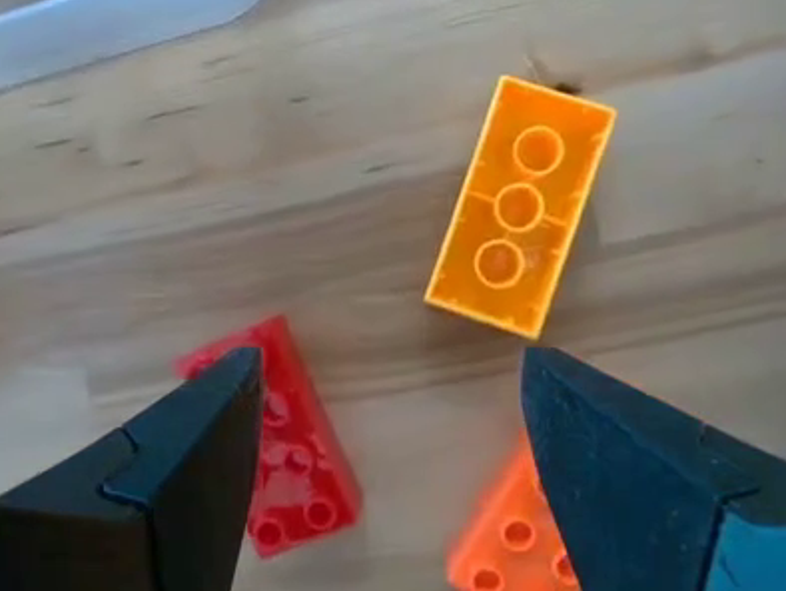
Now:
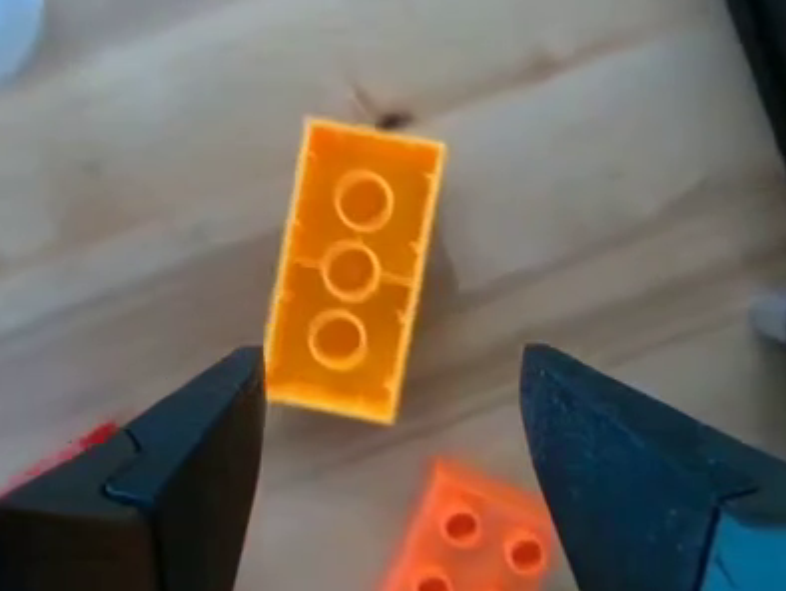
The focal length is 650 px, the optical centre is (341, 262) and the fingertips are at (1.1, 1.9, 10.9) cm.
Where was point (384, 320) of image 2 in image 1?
[540, 253]
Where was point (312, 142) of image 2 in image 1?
[502, 95]
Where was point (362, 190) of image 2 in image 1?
[538, 141]
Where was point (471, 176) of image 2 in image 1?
[626, 146]
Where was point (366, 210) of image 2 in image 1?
[538, 159]
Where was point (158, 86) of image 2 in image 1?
[361, 37]
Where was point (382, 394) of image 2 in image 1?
[531, 314]
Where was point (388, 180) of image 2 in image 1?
[561, 136]
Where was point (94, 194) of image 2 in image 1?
[297, 121]
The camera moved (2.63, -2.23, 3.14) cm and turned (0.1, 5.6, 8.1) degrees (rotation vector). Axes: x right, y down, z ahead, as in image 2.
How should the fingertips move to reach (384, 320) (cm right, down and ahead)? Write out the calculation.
In image 1: (540, 253)
Lens distortion: small
Corrected for the turn = (540, 253) rotated by (-0.1, -5.6, -8.1) degrees = (469, 231)
Shift in y = 231 - 320 = -89 px
Pixels from centre = 231 - 262 = -31 px
Depth = (focal length × move down - pixels from centre × move ahead) / shift = (650 × (-2.23) - (-31) × 3.14) / (-89) = (-1449.5 - (-97.34)) / (-89) = -1352.16 / (-89) = 15.2 cm
Right of the camera = (x - centre x) × depth / focal length = (384 - 341) × 15.2 / 650 = 1.0 cm
Down from the camera = (y - centre y) × depth / focal length = (320 - 262) × 15.2 / 650 = 1.4 cm
From the fingertips = (right, down, depth) - fingertips = (1.0, 1.4, 15.2) - (1.1, 1.9, 10.9) = (-0.1, -0.5, 4.3) cm
Is that point where the fingertips would close? no
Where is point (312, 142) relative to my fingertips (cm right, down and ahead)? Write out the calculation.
In image 1: (502, 95)
Lens distortion: small
Corrected for the turn = (502, 95) rotated by (-0.1, -5.6, -8.1) degrees = (412, 83)
Shift in x = 412 - 312 = 100 px
Pixels from centre = 412 - 341 = 71 px
Depth = (focal length × move right - pixels from centre × move ahead) / shift = (650 × 2.63 - 71 × 3.14) / 100 = (1709.5 - 222.94) / 100 = 1486.56 / 100 = 14.9 cm
Right of the camera = (x - centre x) × depth / focal length = (312 - 341) × 14.9 / 650 = -0.7 cm
Down from the camera = (y - centre y) × depth / focal length = (142 - 262) × 14.9 / 650 = -2.8 cm
From the fingertips = (right, down, depth) - fingertips = (-0.7, -2.8, 14.9) - (1.1, 1.9, 10.9) = (-1.8, -4.7, 4.0) cm
Is that point where the fingertips would close? no
